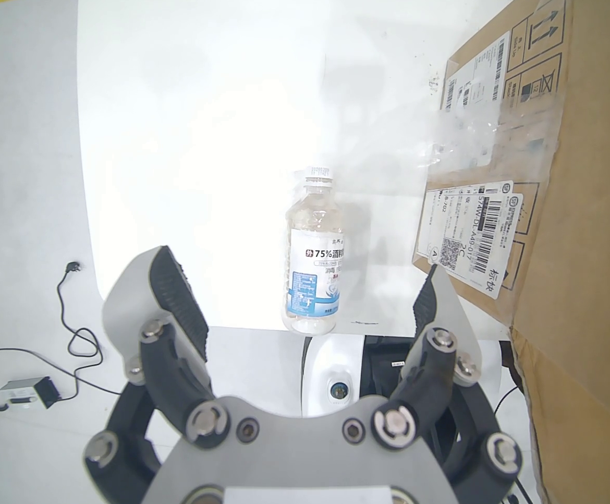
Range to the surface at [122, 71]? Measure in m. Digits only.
0.260
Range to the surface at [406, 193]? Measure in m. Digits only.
0.300
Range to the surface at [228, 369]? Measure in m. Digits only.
1.051
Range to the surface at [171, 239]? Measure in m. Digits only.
0.307
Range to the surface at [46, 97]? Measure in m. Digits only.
0.803
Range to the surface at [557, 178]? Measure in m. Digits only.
0.134
